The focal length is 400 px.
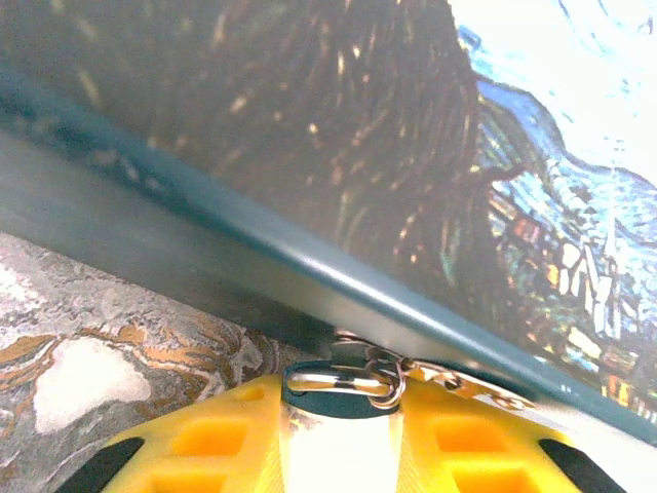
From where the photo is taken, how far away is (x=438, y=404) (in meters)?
0.075

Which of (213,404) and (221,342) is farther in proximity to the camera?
(221,342)

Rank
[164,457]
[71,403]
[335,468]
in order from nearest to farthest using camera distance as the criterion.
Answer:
[164,457]
[71,403]
[335,468]

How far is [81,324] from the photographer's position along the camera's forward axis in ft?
0.286

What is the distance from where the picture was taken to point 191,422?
0.069 metres

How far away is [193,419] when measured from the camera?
7.0 centimetres

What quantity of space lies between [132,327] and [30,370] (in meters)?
0.020

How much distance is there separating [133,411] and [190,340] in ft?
0.063

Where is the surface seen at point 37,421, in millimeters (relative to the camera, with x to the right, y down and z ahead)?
(-60, 35, 81)

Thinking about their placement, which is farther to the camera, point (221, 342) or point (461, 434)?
point (221, 342)

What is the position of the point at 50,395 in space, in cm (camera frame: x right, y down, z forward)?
(-5.8, 3.1, 8.2)

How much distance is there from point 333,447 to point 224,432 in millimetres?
45

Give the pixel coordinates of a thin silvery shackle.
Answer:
(339, 388)

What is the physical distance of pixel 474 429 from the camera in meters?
0.070

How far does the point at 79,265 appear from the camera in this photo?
0.088 meters

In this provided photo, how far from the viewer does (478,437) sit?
7.0 centimetres

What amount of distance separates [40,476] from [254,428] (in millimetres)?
50

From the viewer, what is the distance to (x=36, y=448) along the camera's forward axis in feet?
0.262
